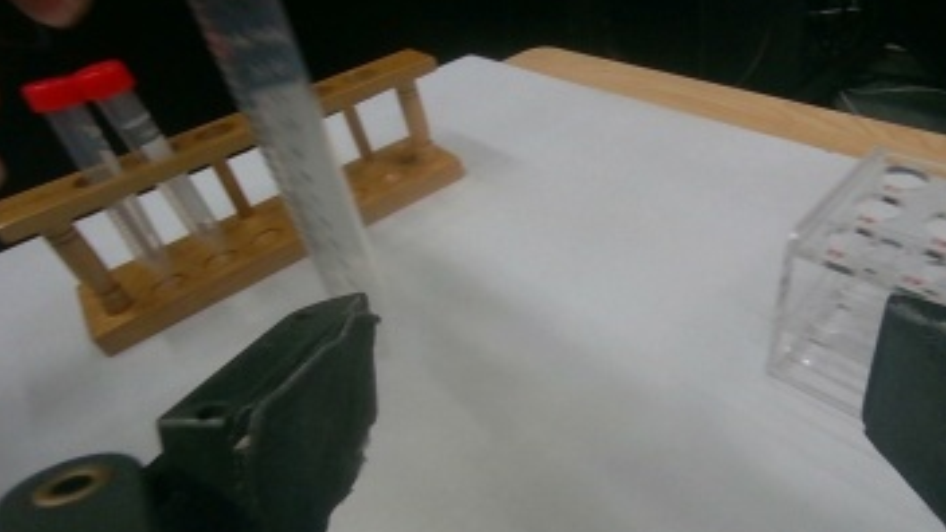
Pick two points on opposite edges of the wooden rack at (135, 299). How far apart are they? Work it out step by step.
Physical span ≈ 8.5 cm
Edge pixels: (120, 177), (184, 319)
Span in pixels = sqrt((184 - 120)^2 + (319 - 177)^2) = 156 px
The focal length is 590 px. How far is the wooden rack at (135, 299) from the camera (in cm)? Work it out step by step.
Distance from the camera = focal length * physical span / span in pixels = 590 * 8.5 / 156 = 32.1 cm
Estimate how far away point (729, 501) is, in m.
0.211
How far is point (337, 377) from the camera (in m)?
0.078
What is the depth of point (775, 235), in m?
0.323
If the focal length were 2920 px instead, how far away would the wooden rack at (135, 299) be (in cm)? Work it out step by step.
Distance from the camera = focal length * physical span / span in pixels = 2920 * 8.5 / 156 = 159.1 cm
